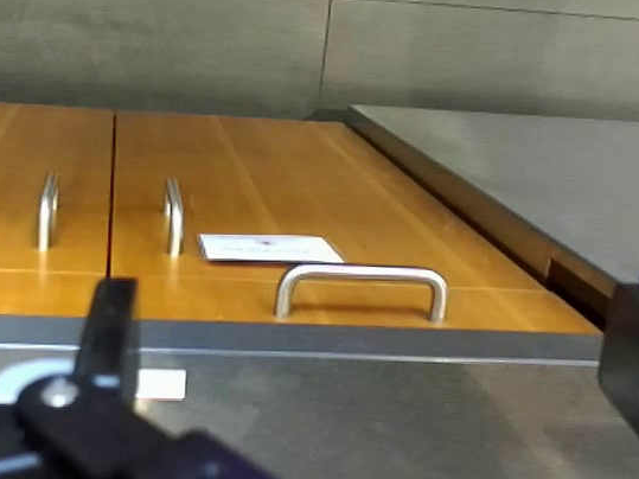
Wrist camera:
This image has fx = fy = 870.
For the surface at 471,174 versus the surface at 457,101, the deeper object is the surface at 457,101.
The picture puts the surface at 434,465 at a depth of 454 mm.
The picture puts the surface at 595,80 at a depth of 1318 mm.
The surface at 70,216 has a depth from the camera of 661 mm.
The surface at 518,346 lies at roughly 455 mm from the camera.
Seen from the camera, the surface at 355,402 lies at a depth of 432 mm.
